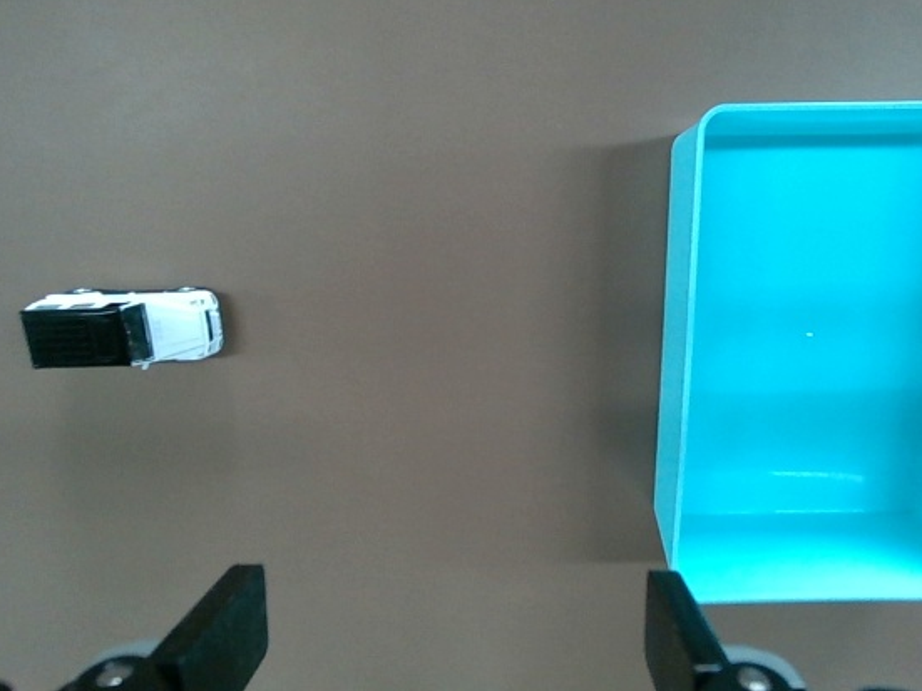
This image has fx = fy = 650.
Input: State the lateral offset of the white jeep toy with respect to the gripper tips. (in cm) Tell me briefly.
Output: Roughly 27.4 centimeters left for the white jeep toy.
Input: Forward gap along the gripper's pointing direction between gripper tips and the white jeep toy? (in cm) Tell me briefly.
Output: Looks like 28.7 centimeters.
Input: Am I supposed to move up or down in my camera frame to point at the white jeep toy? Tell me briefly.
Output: Up, in its own frame.
